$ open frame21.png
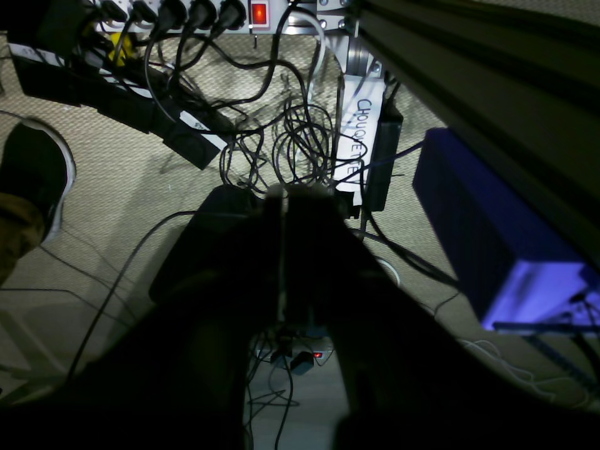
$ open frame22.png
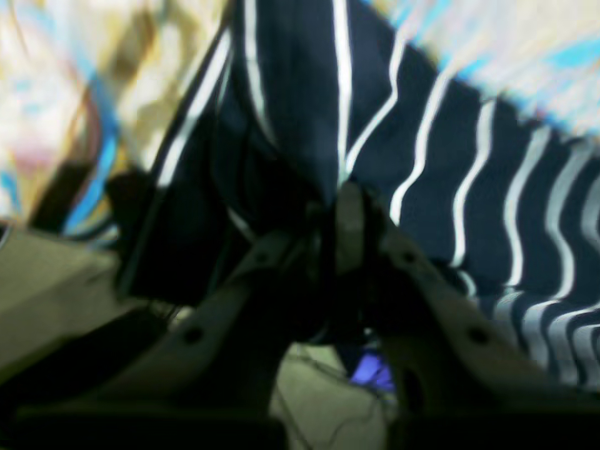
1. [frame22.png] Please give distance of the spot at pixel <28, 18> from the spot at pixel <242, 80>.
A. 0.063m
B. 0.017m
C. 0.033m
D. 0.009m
A. 0.063m
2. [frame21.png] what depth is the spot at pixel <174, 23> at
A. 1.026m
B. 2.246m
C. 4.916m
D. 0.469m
D. 0.469m
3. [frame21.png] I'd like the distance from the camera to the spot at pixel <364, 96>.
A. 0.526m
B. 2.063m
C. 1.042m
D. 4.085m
A. 0.526m
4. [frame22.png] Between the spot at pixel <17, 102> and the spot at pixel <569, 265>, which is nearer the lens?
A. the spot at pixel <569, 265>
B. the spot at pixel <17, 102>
B. the spot at pixel <17, 102>
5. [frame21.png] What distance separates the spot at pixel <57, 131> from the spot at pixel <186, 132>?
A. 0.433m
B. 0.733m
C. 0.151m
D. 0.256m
D. 0.256m
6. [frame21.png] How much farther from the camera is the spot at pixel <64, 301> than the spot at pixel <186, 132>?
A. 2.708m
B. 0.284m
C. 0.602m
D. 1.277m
B. 0.284m
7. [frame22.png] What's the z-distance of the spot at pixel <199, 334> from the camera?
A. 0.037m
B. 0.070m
B. 0.070m
